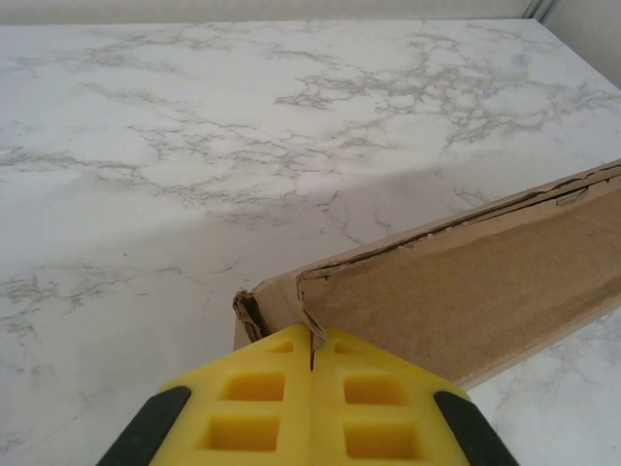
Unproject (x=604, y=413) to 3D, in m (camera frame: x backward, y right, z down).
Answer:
(-0.282, 0.222, 0.136)

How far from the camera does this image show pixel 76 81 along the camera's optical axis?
0.38 metres

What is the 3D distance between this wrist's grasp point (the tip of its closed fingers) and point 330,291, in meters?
0.02

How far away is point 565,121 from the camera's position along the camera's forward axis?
1.660 feet

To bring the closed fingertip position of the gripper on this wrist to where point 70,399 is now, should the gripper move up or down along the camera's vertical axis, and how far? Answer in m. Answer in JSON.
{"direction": "down", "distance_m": 0.072}

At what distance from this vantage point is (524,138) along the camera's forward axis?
46.7 cm

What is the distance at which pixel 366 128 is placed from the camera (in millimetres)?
421

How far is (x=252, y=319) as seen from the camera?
0.344 ft

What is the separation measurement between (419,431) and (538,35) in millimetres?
796

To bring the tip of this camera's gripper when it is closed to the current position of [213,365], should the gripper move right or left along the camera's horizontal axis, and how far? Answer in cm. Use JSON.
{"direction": "left", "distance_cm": 1.9}

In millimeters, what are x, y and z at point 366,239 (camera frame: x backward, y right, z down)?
(-334, 50, 7)

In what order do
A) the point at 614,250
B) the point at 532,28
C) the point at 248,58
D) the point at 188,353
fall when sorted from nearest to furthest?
the point at 614,250 < the point at 188,353 < the point at 248,58 < the point at 532,28

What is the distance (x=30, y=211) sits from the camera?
0.959ft

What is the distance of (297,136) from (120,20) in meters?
0.28

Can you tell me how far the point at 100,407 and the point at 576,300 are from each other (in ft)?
0.83

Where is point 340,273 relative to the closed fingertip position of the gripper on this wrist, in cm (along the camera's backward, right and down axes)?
(-1.9, 0.8, -1.7)

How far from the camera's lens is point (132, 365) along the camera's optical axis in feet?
0.80

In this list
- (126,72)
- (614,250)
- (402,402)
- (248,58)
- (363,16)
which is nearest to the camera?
(402,402)

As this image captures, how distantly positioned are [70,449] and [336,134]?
0.34m

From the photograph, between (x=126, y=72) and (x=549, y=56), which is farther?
(x=549, y=56)

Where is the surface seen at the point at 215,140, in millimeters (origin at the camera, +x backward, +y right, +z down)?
(-371, -91, -89)

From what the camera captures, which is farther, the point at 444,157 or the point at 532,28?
the point at 532,28

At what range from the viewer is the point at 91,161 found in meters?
0.33

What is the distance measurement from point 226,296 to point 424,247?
191 millimetres

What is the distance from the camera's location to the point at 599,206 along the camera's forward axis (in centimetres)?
15.8

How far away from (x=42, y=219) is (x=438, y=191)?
35.1cm

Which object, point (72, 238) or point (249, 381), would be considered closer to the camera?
point (249, 381)
